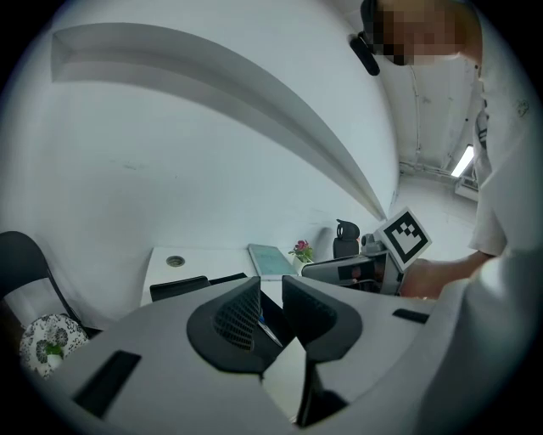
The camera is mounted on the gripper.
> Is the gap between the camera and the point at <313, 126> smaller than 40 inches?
Yes
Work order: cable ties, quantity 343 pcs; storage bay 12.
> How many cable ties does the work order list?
The work order lists 343 pcs of cable ties.
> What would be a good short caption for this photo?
Gripper's view of a white office desk
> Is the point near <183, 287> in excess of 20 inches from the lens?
No
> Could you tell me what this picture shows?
A fisheye view from a gripper in a white room shows a white desk with a teal book-like item and a small flowering plant, black chairs, and a person at the right holding a device with a black-and-white square marker.
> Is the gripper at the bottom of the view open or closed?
It is open, with a gap between its two black fingers.
